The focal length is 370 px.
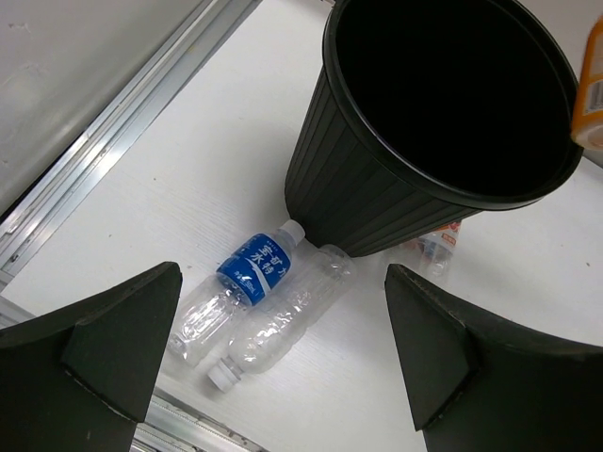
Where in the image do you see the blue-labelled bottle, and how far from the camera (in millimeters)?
[247,273], 410 millimeters

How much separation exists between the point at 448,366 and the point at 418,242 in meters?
0.437

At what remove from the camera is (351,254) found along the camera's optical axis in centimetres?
49.4

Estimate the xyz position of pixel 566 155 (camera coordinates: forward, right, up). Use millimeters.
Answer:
(298, 222, 60)

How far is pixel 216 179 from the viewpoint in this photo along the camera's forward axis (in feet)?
1.654

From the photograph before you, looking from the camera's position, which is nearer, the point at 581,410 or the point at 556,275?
the point at 581,410

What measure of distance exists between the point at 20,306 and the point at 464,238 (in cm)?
59.6

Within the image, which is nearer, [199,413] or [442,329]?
[442,329]

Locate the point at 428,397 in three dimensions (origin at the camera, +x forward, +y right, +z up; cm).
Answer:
(10.1, 3.7, -4.6)

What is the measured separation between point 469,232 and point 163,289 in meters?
0.551

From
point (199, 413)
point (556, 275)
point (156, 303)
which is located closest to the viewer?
point (156, 303)

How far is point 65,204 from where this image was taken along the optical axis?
45.5cm

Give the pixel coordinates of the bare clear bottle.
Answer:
(284, 325)

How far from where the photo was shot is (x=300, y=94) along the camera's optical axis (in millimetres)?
583

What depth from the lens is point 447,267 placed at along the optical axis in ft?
1.779

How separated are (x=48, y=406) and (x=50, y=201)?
0.465m

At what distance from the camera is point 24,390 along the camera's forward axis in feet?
0.219

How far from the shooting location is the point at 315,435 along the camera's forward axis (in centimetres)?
43.4

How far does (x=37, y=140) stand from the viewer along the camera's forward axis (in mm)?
451
